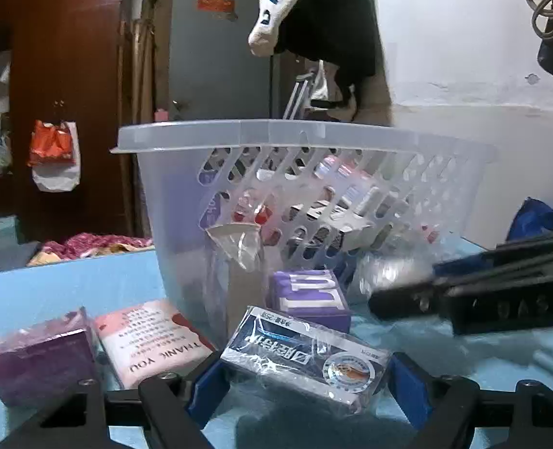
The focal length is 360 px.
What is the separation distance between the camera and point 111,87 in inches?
78.51

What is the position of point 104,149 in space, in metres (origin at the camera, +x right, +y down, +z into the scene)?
(-1.087, -0.507, 2.074)

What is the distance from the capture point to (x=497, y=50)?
28.50 inches

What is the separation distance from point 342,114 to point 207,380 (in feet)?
4.690

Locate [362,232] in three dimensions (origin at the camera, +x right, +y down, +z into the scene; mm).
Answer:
(57, 5, 235)

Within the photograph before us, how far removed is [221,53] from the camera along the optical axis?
95.33 inches

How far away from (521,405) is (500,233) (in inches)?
34.58

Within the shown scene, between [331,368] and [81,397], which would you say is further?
[331,368]

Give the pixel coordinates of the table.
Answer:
[42, 282]

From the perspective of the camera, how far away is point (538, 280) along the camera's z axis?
0.105 metres

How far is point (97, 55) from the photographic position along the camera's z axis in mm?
1906

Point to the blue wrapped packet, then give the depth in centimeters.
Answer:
[308,355], 12.8 centimeters

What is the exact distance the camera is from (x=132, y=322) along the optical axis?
184 millimetres

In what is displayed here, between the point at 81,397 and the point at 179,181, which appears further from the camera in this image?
the point at 179,181

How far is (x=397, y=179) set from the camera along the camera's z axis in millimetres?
221

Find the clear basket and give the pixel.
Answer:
[308,142]

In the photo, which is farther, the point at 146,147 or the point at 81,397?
the point at 146,147

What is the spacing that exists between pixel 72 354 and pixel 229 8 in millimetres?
2768

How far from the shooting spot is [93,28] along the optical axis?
1.837 metres

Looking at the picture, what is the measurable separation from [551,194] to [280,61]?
2.367m
